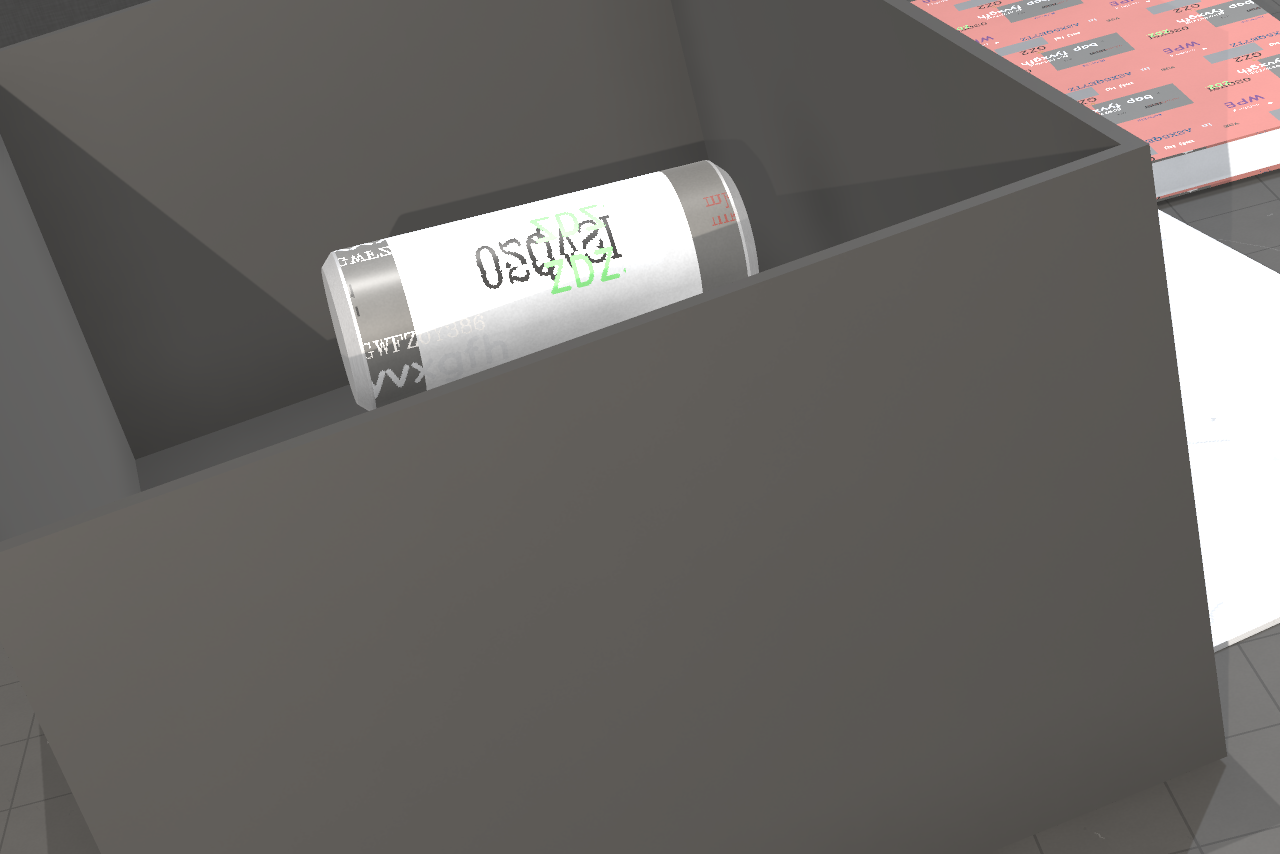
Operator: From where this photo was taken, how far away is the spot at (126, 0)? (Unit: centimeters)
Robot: 416.4
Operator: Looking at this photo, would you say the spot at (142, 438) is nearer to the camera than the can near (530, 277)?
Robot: nope
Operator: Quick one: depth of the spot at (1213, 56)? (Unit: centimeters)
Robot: 87.1
